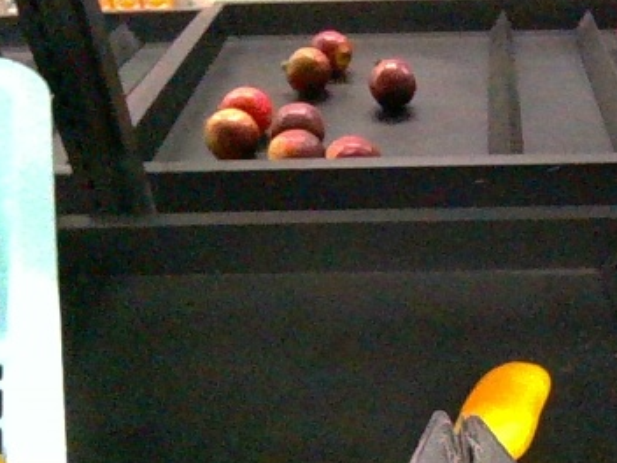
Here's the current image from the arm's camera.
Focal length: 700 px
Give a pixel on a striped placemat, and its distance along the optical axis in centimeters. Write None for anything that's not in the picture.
None
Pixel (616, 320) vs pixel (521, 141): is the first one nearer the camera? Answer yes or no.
yes
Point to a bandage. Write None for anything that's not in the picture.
None
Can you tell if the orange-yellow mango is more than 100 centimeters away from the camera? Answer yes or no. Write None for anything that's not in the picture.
no
